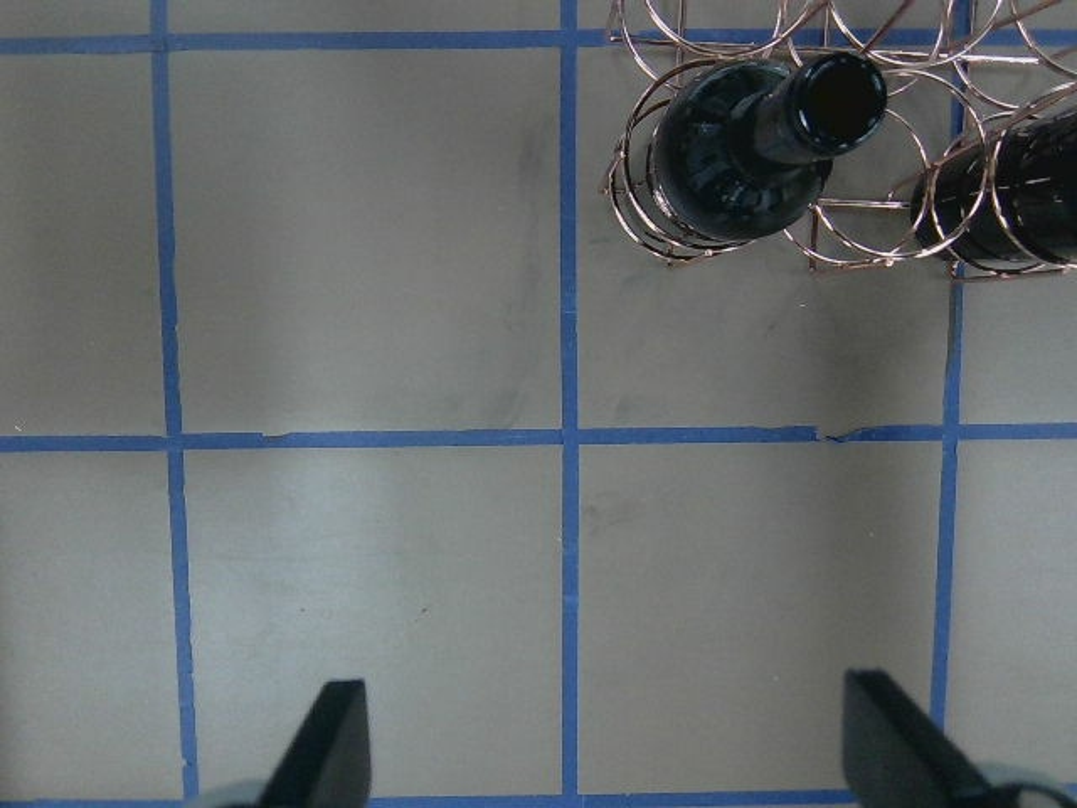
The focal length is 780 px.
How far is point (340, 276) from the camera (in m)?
0.471
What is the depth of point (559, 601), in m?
0.491
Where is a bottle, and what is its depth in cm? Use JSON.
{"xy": [749, 138], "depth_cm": 27.1}
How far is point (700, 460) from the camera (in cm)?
48.4
